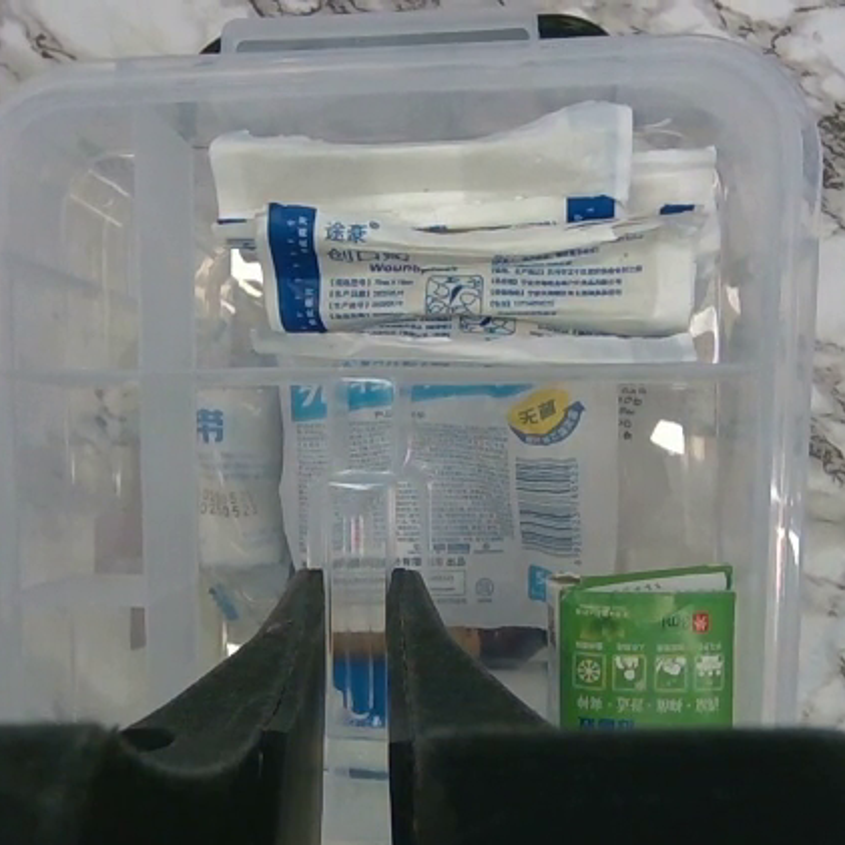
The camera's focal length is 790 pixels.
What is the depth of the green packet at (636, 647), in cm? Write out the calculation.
Actual size ≈ 3.3 cm
Endpoints: (554, 647), (733, 647)
Apparent size = 733 - 554 = 179 px
Distance = focal length * actual size / apparent size = 790 * 3.3 / 179 = 14.6 cm
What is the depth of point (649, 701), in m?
0.15
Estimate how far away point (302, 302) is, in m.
0.16
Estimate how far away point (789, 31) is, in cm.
25.4
